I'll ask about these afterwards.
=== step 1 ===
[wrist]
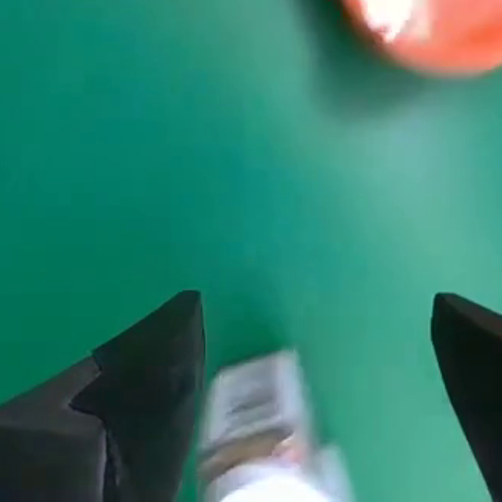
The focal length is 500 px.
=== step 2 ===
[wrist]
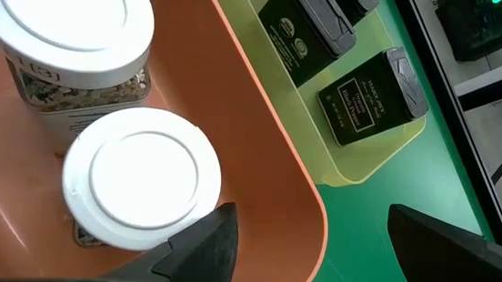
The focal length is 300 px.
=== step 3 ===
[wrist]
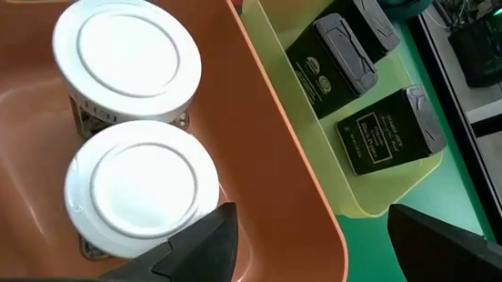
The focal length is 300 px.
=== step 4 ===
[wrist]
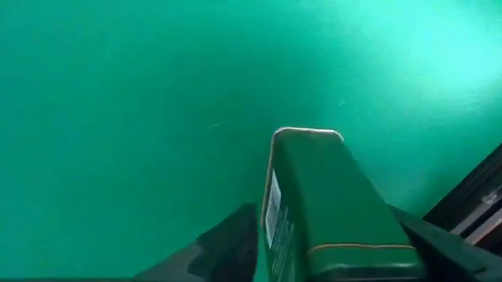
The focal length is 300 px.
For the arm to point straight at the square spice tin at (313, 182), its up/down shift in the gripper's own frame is 1.9 cm up.
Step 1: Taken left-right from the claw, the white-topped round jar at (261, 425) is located 1.6 cm left.
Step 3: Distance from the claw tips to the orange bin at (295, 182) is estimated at 6.6 cm.
